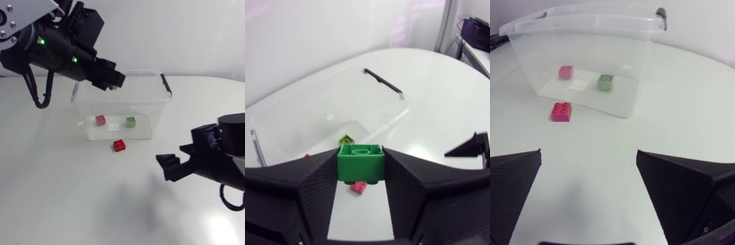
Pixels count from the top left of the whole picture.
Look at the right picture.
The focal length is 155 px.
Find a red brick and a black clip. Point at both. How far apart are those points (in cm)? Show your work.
Red brick: at (561, 112), depth ≈ 27.9 cm
Black clip: at (660, 12), depth ≈ 16.7 cm
Offset across the image ≈ 20.7 cm
Depth offset = 27.9 - 16.7 = 11.2 cm
Straight-line distance = √(offset across the image² + depth offset²) = √(20.7² + 11.2²) = 23.5 cm
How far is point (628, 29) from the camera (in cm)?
14.5
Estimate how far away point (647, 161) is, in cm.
9.8
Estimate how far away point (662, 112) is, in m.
0.282
